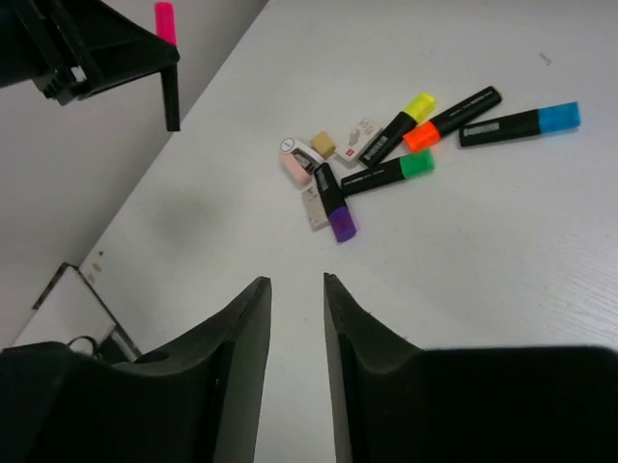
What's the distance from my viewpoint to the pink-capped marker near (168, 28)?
Around 31.6 cm
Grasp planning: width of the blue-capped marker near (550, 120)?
Around 2.3 cm
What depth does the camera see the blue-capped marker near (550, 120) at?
Around 35.2 cm
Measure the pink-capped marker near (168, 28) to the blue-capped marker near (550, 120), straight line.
Around 35.1 cm
